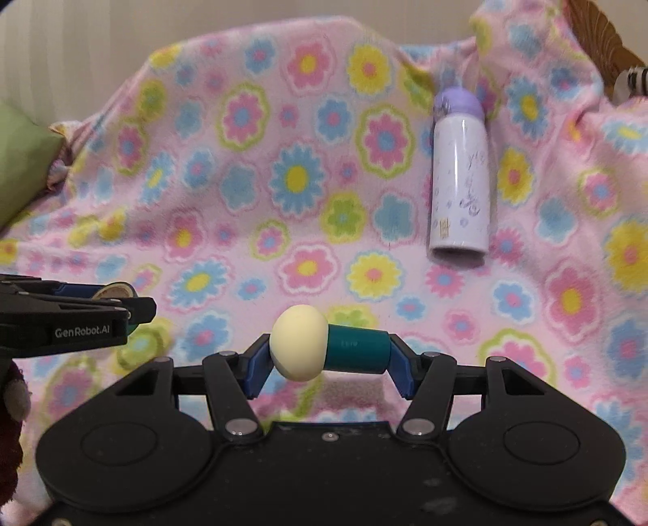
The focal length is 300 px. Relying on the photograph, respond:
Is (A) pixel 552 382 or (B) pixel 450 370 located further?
(A) pixel 552 382

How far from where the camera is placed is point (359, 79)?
29.0 centimetres

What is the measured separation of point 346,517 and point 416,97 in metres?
0.374

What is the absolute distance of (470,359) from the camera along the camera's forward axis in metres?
0.201

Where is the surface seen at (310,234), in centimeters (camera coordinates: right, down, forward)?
(-2.3, -3.6, 33.3)

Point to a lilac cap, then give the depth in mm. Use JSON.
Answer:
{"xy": [463, 102], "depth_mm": 282}

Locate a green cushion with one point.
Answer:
(24,161)

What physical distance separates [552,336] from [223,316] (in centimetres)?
28.7

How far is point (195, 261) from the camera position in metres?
0.320

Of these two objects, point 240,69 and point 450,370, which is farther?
point 240,69

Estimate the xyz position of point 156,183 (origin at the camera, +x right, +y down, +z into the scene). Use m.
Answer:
(-0.222, -0.106, 0.328)

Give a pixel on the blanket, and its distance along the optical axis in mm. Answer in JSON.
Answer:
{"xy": [242, 202], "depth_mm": 332}

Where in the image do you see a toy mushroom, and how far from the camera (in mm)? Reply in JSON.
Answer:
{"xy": [324, 347], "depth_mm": 120}

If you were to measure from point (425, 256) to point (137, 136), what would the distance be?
398 millimetres

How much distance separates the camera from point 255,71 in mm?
293

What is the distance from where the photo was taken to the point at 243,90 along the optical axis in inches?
11.83

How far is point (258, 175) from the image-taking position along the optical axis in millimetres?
324

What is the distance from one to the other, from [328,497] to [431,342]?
199mm

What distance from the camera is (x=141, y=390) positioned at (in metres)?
0.071

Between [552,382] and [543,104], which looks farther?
[543,104]

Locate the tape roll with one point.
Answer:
[115,291]

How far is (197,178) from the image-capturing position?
32.2cm
